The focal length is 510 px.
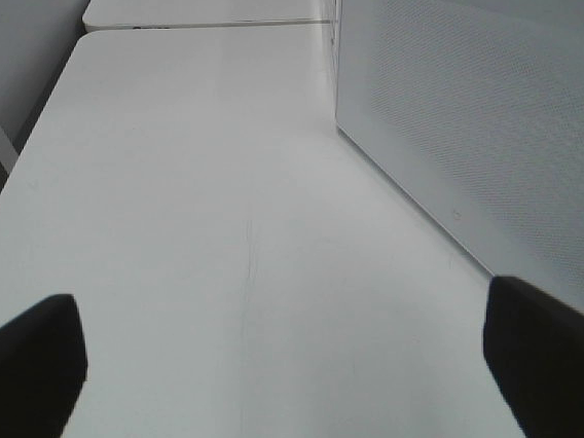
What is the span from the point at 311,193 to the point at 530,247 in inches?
7.80

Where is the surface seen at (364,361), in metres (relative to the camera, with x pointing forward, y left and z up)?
(0.380, -0.053, -0.104)

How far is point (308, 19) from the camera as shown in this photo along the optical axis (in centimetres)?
69.6

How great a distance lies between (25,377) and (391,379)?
310mm

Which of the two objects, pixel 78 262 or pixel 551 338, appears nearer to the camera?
pixel 551 338

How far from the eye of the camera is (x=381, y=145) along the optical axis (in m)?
0.482

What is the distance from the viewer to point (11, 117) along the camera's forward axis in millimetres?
603

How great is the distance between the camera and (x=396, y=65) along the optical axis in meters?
0.411

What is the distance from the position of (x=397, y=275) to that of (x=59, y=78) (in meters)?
0.543

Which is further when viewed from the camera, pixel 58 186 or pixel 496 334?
pixel 58 186

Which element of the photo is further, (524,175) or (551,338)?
(524,175)

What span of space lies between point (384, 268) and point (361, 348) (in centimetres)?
7.5

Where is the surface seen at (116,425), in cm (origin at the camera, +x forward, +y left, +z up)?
(35.8, 12.1, -14.2)

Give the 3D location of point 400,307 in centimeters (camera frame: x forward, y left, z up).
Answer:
(40.6, -8.6, -7.0)

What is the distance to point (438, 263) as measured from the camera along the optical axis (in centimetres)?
43.1

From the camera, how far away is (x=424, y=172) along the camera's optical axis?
1.450 feet

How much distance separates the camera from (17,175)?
52.1 cm

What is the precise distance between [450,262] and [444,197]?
2.16 inches

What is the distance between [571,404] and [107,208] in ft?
1.498

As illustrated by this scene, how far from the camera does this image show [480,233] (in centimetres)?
41.7

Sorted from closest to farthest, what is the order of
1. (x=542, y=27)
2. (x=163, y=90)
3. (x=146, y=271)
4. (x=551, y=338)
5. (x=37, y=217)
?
(x=551, y=338)
(x=542, y=27)
(x=146, y=271)
(x=37, y=217)
(x=163, y=90)

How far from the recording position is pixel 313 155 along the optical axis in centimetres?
52.1

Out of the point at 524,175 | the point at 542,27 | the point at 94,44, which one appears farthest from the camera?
the point at 94,44
